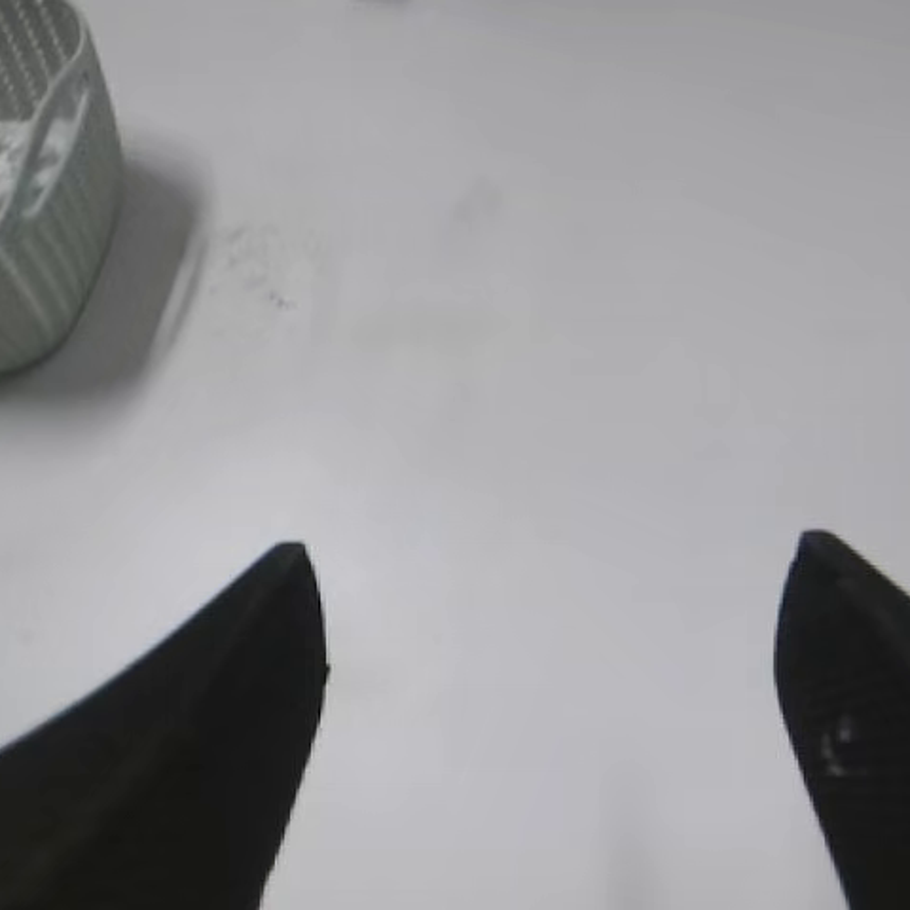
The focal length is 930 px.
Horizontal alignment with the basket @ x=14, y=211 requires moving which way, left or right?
Going by the photo, left.

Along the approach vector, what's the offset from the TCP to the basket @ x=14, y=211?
Roughly 223 mm ahead of the tips.

